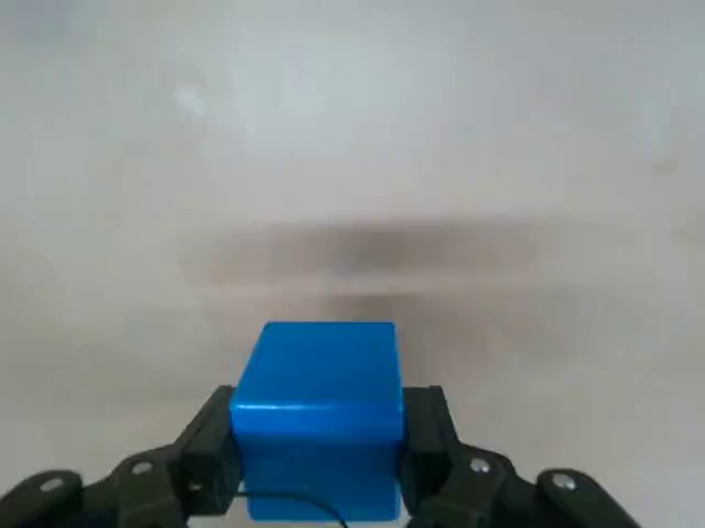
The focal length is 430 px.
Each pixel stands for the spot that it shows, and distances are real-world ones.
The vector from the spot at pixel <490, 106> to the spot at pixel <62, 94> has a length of 24 cm.
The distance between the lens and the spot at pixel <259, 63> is 23 cm.
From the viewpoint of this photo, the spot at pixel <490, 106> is 24 cm away.
